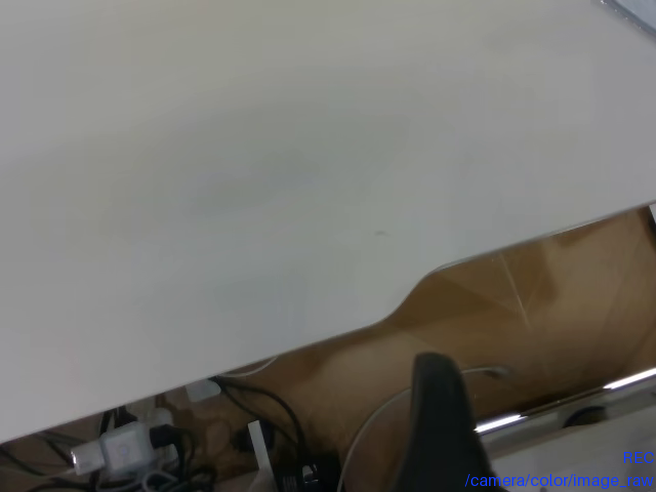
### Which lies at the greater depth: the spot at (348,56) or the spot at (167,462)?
the spot at (167,462)

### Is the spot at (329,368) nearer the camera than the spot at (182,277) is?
nope

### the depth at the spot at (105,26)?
~474 mm

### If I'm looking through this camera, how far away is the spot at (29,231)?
~445 mm

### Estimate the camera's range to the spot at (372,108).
~465 mm

